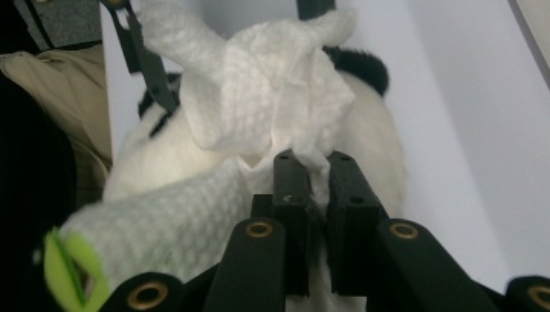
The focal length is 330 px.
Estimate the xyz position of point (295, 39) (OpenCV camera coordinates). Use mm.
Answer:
(7, -40, 113)

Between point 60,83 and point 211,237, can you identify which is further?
point 60,83

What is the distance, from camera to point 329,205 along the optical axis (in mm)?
90

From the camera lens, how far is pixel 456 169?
22.7 centimetres

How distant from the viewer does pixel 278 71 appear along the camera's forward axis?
0.367ft

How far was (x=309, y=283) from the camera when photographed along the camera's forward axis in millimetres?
85

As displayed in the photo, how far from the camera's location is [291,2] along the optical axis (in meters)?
0.27

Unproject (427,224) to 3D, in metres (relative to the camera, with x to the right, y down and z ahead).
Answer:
(0.099, 0.044, 0.215)

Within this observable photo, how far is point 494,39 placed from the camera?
0.26 m

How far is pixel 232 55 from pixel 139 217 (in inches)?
2.46

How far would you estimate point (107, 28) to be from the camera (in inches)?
10.14

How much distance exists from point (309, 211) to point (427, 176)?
17.4cm

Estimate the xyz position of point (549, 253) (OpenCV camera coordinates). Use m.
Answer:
(0.175, 0.062, 0.210)

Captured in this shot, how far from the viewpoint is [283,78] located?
11.0 cm

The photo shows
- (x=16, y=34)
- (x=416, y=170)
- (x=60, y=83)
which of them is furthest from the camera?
(x=16, y=34)

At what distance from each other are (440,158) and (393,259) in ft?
0.63

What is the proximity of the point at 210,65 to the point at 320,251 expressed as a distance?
0.232 feet

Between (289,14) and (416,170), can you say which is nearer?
(416,170)

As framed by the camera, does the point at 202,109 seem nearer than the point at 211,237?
No

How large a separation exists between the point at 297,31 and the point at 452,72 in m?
0.19

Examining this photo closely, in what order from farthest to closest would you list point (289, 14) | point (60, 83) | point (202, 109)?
point (60, 83), point (289, 14), point (202, 109)

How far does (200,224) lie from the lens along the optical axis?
98mm

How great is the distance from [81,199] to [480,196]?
1.148ft
